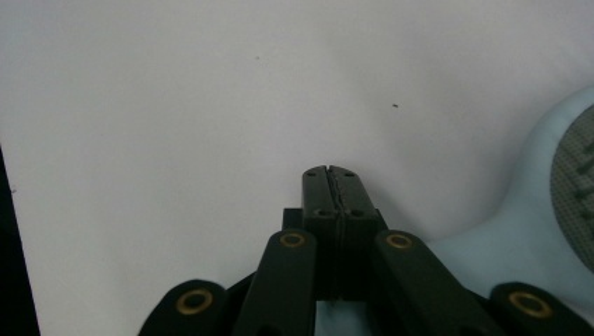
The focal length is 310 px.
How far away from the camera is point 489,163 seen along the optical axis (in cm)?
10.6

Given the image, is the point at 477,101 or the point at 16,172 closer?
the point at 477,101

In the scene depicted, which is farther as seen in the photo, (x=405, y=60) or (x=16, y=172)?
(x=16, y=172)

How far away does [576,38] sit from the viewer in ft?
0.361

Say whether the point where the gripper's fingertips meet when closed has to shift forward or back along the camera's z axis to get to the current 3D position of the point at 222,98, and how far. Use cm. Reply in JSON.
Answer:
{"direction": "forward", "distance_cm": 2.2}

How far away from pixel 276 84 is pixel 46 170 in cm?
11.8

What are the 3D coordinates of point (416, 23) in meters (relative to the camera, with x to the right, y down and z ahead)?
(0.049, -0.059, 0.124)

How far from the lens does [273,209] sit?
0.118 metres

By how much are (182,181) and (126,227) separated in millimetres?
31

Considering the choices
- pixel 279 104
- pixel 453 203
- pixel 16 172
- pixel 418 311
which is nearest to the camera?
pixel 418 311

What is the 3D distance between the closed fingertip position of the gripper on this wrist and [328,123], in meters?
0.026

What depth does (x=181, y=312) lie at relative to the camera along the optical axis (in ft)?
0.163

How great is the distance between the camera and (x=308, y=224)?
72 millimetres

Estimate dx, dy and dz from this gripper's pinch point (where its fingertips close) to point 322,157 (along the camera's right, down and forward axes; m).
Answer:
(0.001, -0.011, 0.007)

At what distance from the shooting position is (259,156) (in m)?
0.125

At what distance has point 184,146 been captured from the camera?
0.133 meters

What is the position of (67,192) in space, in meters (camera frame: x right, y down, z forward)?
(-0.106, 0.011, 0.140)

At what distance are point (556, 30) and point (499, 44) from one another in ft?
0.064

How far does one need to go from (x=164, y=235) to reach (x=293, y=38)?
10.1 centimetres

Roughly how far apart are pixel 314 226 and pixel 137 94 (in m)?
0.118

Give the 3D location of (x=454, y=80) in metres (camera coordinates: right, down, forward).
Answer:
(0.060, -0.033, 0.115)

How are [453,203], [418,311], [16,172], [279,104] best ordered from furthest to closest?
1. [16,172]
2. [279,104]
3. [453,203]
4. [418,311]

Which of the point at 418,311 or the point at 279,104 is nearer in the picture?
the point at 418,311

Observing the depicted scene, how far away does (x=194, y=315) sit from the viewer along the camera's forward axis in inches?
1.94

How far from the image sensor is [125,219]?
0.429 ft

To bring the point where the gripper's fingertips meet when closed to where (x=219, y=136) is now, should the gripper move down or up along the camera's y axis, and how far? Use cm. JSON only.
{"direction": "up", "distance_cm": 2.0}

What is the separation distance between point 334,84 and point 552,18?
3.31 inches
